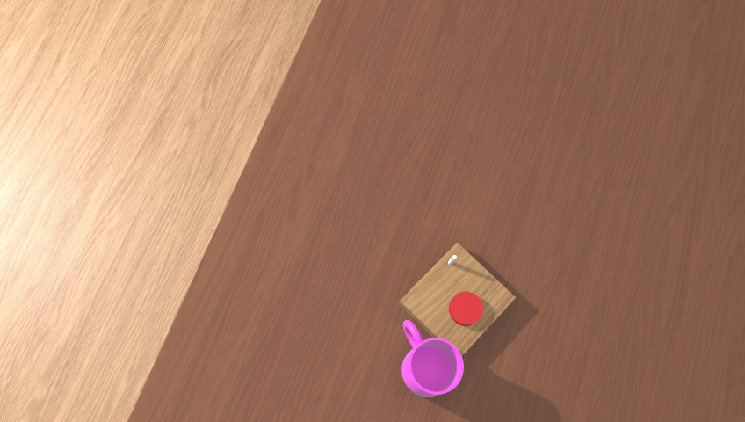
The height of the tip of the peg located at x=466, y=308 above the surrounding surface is 1 cm.
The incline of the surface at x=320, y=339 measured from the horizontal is 0°.
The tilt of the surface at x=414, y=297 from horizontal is 0°.
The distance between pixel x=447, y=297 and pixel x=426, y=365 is 10 cm.
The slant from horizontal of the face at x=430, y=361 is 0°.
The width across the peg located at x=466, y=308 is 5 cm.
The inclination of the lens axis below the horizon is 72°.
